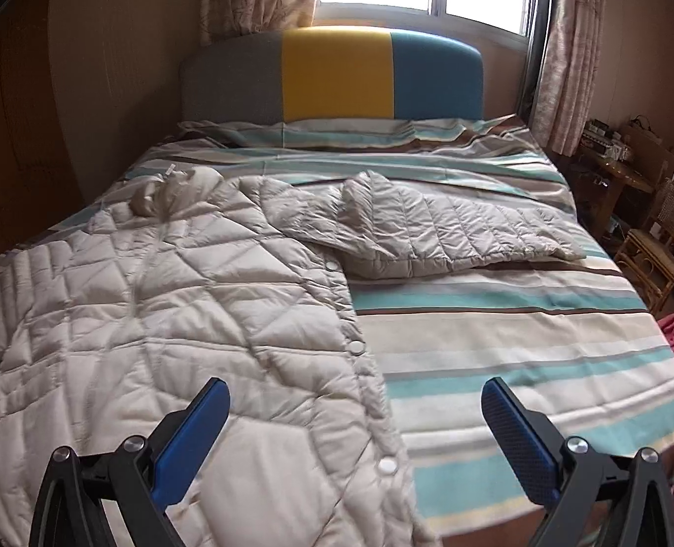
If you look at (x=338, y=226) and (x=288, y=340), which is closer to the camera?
(x=288, y=340)

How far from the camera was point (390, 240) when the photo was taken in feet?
1.177

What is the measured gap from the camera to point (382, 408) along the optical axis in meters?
0.212

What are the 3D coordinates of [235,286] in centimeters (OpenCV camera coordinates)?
(-10.3, 1.2, 29.8)

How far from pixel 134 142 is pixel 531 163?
168.7cm

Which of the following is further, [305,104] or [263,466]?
[305,104]

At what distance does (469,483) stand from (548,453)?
0.173 metres

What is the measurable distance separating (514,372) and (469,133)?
0.897 m

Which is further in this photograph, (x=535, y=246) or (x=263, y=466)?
(x=535, y=246)

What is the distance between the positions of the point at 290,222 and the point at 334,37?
0.854m

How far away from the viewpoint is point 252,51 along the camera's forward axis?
80.4 cm

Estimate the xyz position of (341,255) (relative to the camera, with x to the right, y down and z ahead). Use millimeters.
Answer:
(6, -21, 356)

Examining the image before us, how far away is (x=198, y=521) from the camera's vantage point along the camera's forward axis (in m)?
0.131

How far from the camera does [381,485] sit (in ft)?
0.523

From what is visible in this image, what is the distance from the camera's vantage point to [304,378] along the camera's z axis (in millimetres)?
226

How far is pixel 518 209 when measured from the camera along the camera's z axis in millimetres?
467

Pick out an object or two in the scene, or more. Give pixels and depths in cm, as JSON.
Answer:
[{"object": "bed", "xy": [503, 342], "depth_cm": 28.4}]

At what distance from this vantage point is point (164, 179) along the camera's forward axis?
429mm
